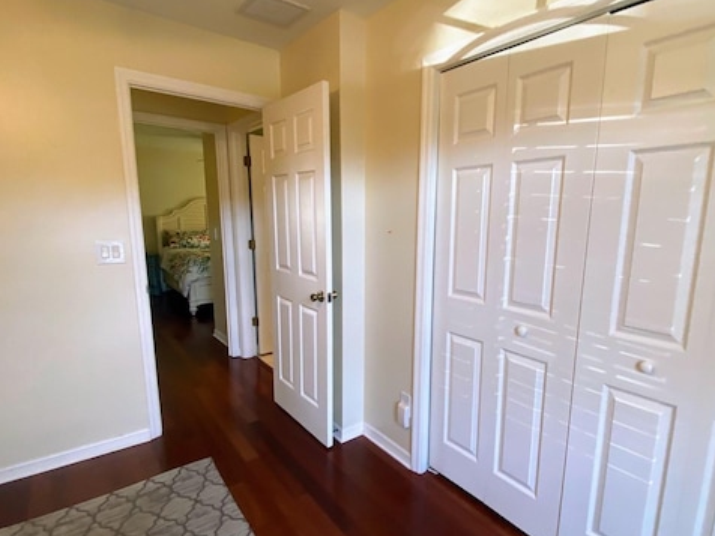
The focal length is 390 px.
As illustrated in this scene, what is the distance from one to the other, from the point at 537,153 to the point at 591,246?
40cm

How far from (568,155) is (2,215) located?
2.50 metres

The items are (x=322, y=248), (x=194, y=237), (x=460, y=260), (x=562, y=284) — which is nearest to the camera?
(x=562, y=284)

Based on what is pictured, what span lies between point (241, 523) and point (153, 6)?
2.57 metres

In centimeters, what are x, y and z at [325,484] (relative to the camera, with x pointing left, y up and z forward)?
(15, -111, 199)

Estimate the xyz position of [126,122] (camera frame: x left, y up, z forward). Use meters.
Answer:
(1.19, 0.76, 2.28)

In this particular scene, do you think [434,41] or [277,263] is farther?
[277,263]

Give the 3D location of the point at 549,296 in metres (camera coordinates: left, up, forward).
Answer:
(-0.71, -0.11, 1.37)

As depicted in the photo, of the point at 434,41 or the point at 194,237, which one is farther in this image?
the point at 194,237

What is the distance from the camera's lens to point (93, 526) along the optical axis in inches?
72.2

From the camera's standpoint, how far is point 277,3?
6.83ft

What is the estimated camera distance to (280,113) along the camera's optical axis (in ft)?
7.95

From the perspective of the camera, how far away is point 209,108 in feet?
11.4

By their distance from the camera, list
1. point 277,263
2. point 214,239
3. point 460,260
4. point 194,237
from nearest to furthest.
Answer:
point 460,260, point 277,263, point 214,239, point 194,237

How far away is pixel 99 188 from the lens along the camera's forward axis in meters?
2.25

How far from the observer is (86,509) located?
76.3 inches

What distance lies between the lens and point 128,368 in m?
2.39

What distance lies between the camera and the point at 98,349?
2316 mm

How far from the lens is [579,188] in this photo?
1259mm

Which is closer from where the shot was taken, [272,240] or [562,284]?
[562,284]

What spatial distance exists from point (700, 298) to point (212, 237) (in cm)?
376

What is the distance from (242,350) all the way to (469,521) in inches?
104

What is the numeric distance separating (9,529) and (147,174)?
5837mm
